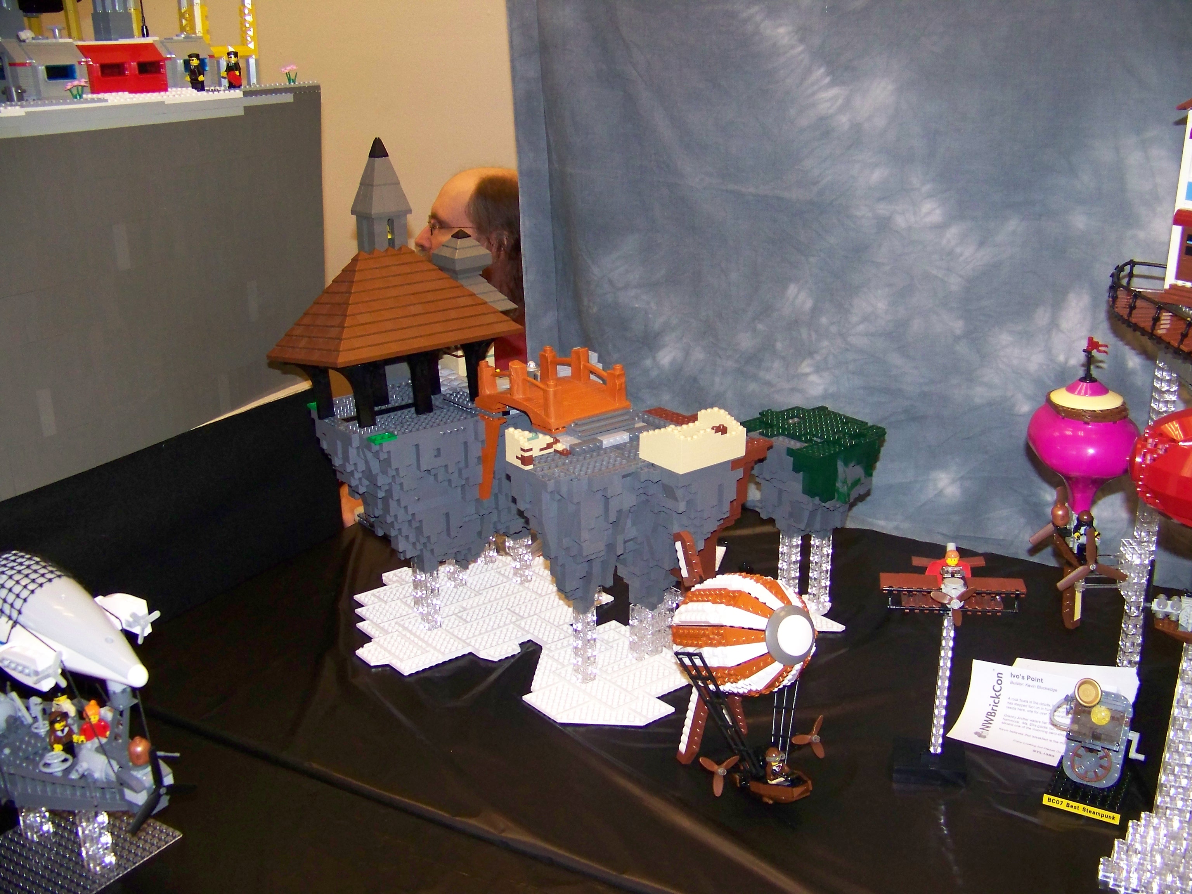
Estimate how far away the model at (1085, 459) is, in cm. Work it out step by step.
Edges: (1092, 338), (1067, 627)
Physical size ≈ 25.7 cm
Size in the image = √((1092 − 1067)² + (627 − 338)²) = 290 px
Focal length ≈ 1240 px
Depth = focal length × physical size ÷ size in the image = 1240 × 25.7 ÷ 290 = 109.9 cm
